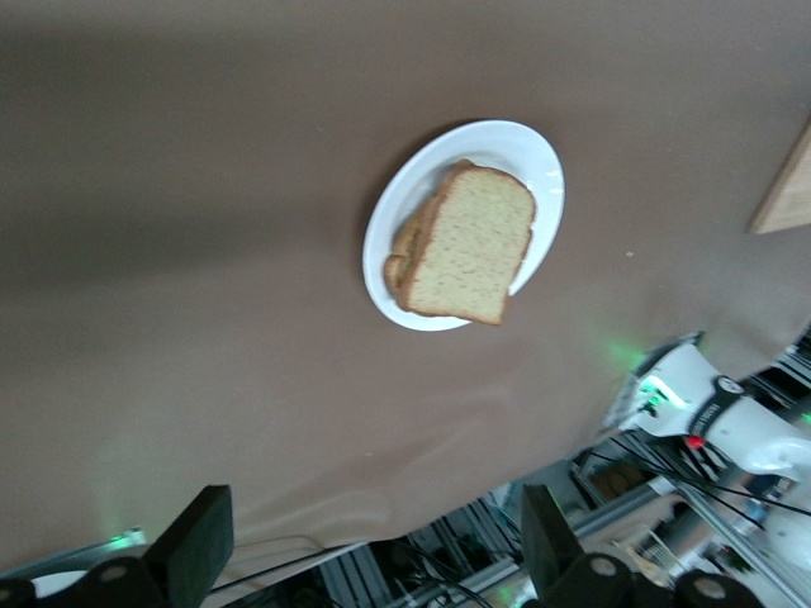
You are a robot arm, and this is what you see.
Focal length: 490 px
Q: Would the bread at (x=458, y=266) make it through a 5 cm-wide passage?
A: no
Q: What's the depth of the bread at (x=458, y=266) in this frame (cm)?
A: 44.8
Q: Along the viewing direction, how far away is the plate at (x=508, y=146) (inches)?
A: 17.4
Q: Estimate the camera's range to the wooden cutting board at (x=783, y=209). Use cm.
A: 81.9
